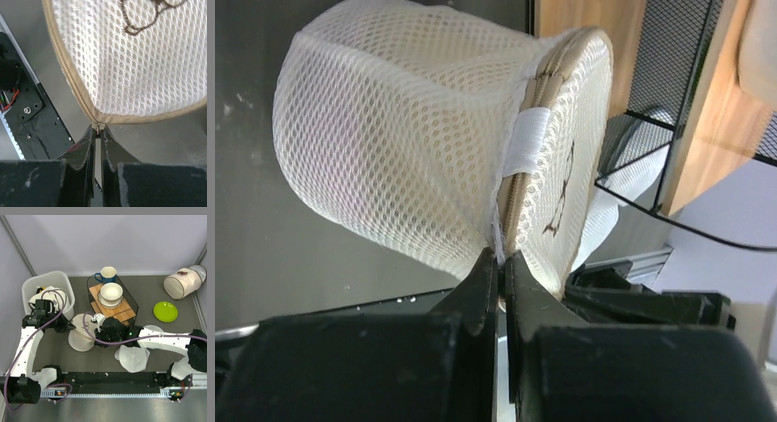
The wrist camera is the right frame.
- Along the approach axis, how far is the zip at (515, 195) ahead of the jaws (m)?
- 0.009 metres
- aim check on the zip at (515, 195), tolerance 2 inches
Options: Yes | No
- Yes
